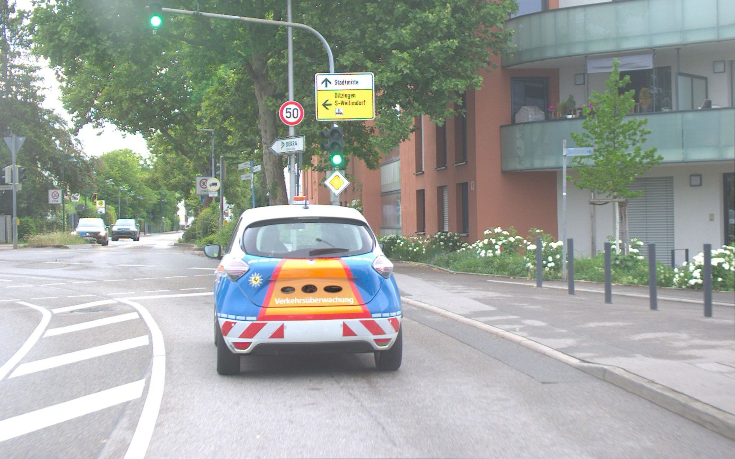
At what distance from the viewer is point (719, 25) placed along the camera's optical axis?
31.8 meters

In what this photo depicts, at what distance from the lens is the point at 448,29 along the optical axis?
30855 millimetres

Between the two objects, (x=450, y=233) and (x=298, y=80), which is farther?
(x=450, y=233)

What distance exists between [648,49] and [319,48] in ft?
27.1

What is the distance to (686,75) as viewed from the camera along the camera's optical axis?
1356 inches

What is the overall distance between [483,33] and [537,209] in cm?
649

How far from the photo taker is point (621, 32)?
3332cm

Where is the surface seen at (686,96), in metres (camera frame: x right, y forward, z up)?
(8.44, 34.44, 3.34)

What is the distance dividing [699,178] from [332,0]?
420 inches

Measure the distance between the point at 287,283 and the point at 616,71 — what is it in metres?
23.9

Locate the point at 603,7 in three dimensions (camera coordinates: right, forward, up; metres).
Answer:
(6.11, 33.55, 5.53)

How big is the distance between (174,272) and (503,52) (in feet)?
38.9

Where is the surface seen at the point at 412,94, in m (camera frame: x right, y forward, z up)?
(1.16, 31.86, 3.15)

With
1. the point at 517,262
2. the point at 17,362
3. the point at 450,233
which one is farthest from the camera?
the point at 450,233

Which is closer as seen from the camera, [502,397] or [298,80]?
[502,397]

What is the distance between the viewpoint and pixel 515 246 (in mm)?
29559

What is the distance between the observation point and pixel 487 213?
36.6 meters

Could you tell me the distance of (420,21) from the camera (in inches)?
1231

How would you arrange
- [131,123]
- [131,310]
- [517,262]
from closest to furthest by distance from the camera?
1. [131,310]
2. [517,262]
3. [131,123]

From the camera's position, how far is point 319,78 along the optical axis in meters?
33.7

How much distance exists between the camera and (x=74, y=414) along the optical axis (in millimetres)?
10059

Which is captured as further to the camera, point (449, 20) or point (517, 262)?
point (449, 20)

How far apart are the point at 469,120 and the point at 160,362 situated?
26897 mm
